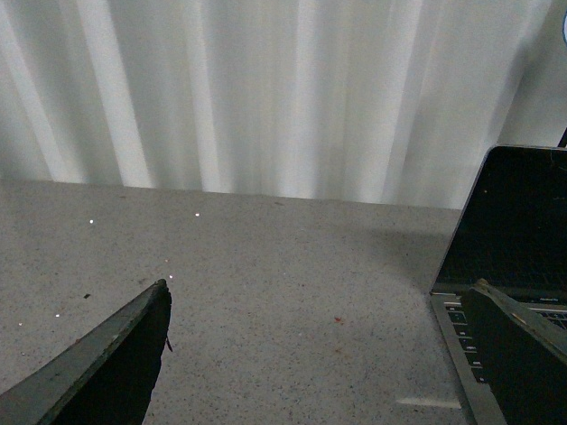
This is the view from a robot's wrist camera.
viewer distance to point 67,175 (centimeters) = 68.8
distance point 79,405 to point 246,153 (centimeters) = 60.1
point 197,113 distance to camera (centimeters) = 59.7
point 45,149 vs point 507,57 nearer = point 507,57
point 79,405 distance from viewpoint (centimeters) = 6.1
depth reading for point 246,153 (centimeters) = 64.5
distance from camera to point 126,218 (centimeters) = 58.4
